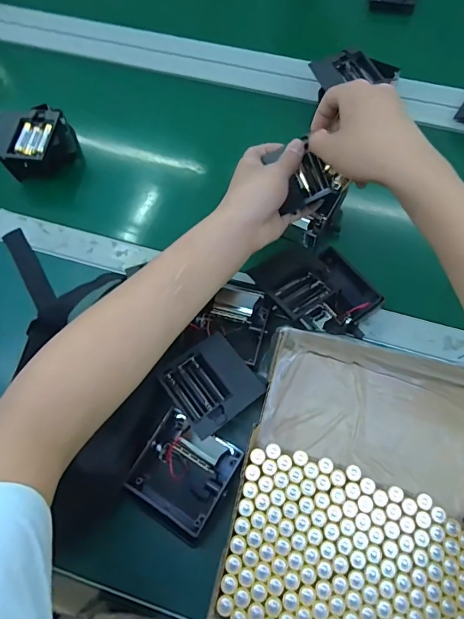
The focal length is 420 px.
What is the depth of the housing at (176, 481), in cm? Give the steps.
Edge pixels: (219, 437), (167, 520)
Real size ≈ 9.5 cm
Apparent size = √((219 - 167)² + (520 - 437)²) = 98 px
Depth = focal length · real size / apparent size = 420 · 9.5 / 98 = 40.7 cm
